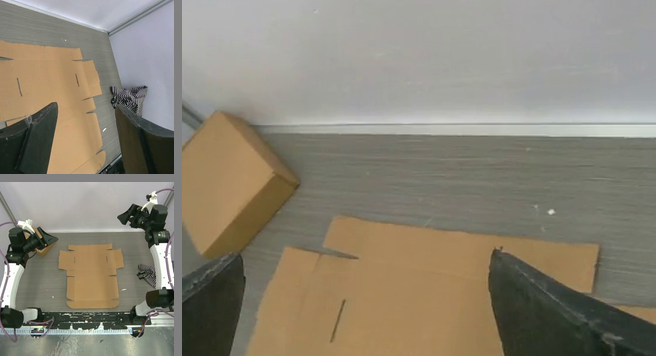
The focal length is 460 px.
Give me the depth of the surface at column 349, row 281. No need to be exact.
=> 64 centimetres
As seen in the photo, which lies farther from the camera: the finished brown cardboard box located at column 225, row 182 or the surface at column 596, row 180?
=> The finished brown cardboard box located at column 225, row 182
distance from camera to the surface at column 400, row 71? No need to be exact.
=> 64 centimetres
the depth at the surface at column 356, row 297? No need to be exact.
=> 62 centimetres
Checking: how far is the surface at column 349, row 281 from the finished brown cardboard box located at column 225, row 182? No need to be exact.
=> 30 centimetres
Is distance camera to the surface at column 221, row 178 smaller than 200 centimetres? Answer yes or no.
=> Yes
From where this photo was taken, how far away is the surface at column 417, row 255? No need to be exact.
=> 62 centimetres
